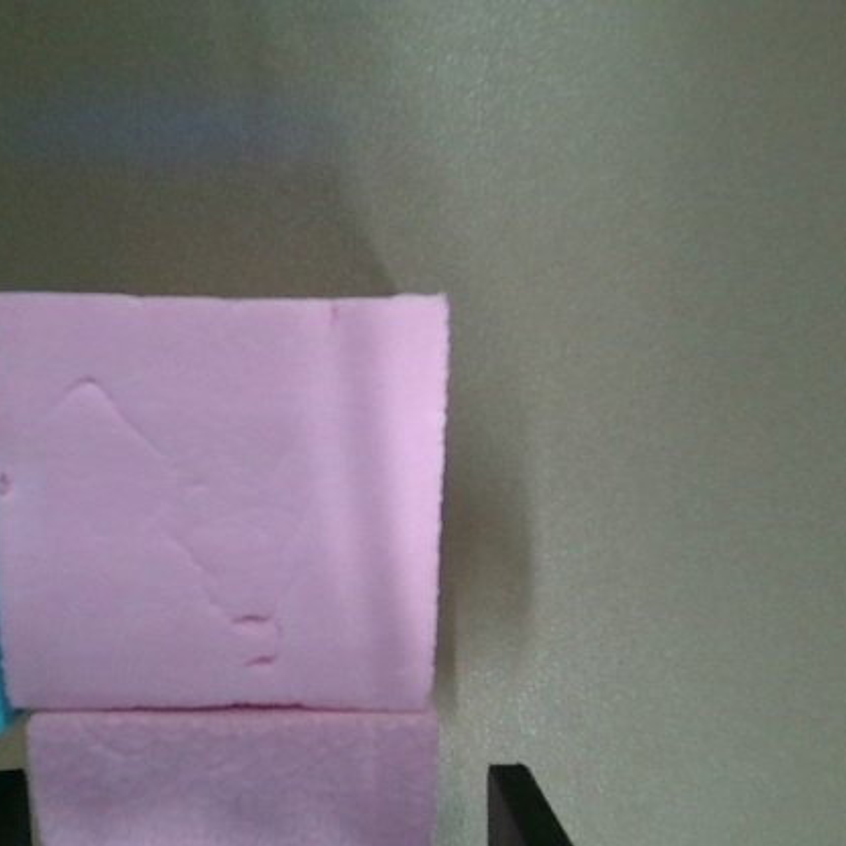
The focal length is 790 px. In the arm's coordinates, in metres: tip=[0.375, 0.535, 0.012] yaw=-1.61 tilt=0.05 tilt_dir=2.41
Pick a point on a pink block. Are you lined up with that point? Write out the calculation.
Pink block: at (232, 838)
Spot straight below the gripper: (259, 777)
Error right in the image ~ -0.001 m
Error up in the image ~ 0.014 m (measured parallel to the ground, though from here the point appears below the landing spot)
Image right, in the arm's axes = (cos(yaw), sin(yaw)) = (cos(-1.61), sin(-1.61)) = (-0.039, -0.999)
Image up, in the arm's axes = (-sin(yaw), cos(yaw)) = (0.999, -0.039)
Move = error right * image right + error up * image up = -0.001 * (-0.039, -0.999) + 0.014 * (0.999, -0.039) = (0.014, 0.000) m
Target = tip + move = (0.375, 0.535) + (0.014, 0.000) = (0.389, 0.535) m
Length of the move = sqrt(0.014**2 + 0.000**2) = 0.014 m
Lined up (within 0.02 m)? 0.014 < 0.02, so yes
